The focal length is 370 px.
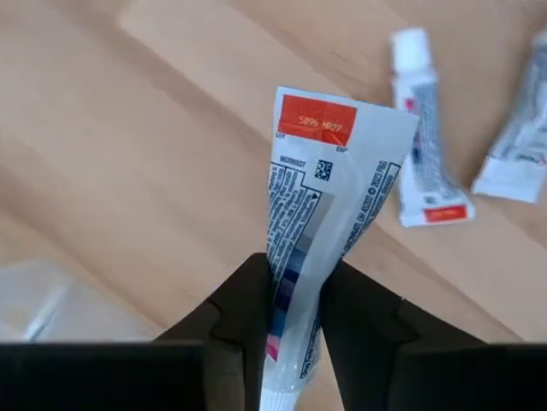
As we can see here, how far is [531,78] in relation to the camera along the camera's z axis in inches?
6.86

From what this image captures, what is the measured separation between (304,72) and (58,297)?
211 millimetres

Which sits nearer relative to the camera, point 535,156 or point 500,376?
point 500,376

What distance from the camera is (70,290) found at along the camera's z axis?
0.775 ft

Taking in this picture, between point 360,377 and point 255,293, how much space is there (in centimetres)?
2.6

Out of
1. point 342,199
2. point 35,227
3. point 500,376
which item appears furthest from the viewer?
point 35,227

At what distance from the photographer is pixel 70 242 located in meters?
0.230

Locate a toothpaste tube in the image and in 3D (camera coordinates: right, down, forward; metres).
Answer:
(317,217), at (0.011, 0.003, 0.090)

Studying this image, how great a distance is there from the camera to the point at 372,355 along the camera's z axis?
0.066 m

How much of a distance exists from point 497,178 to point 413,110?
58 mm

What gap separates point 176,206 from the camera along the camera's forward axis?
0.220 meters

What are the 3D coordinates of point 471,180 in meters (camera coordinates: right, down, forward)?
(0.106, -0.013, 0.201)

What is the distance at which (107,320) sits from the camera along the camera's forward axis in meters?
0.238

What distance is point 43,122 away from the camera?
21.8cm

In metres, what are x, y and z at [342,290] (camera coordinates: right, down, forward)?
(0.015, 0.019, 0.081)

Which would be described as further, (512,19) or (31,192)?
(31,192)

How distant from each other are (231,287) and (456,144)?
0.546 ft

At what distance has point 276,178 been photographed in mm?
96
